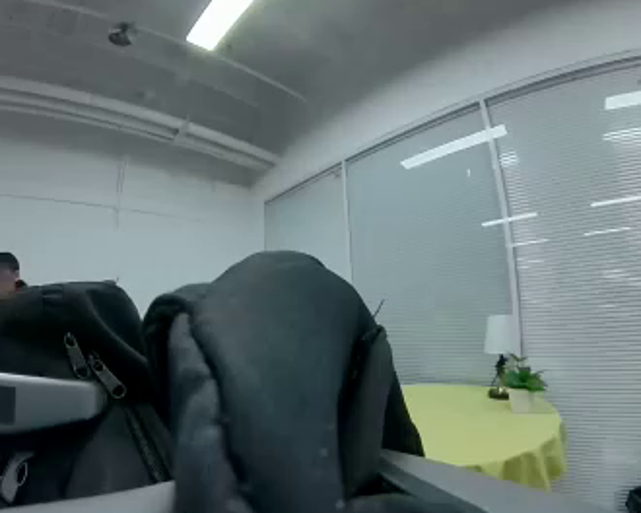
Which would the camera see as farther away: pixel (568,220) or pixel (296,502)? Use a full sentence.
As for pixel (568,220) and pixel (296,502), the farther away is pixel (568,220).
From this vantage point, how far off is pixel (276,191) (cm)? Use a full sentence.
The distance from the camera to pixel (276,191) is 295 centimeters.
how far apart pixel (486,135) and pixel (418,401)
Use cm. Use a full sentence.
The distance separating pixel (486,135) and pixel (418,401) is roughly 157 centimeters.
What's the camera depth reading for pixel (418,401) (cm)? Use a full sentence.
Seen from the camera, pixel (418,401) lies at a depth of 124 centimeters.
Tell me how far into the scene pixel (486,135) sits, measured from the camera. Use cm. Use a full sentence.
Pixel (486,135) lies at roughly 158 centimeters from the camera.
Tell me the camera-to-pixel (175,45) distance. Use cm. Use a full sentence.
Looking through the camera, pixel (175,45) is about 221 centimeters away.
